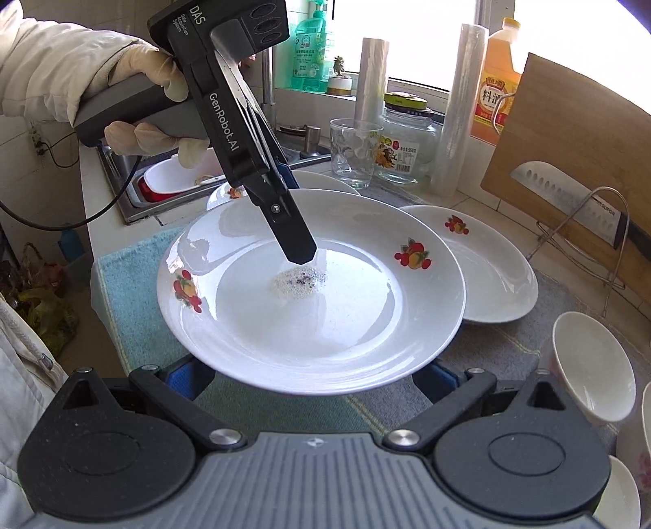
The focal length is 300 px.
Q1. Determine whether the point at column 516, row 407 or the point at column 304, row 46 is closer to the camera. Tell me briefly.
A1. The point at column 516, row 407, I think.

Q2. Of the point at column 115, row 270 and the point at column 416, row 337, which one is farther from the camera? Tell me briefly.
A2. The point at column 115, row 270.

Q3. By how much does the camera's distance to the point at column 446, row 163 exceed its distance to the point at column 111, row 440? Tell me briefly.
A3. 392 millimeters more distance.

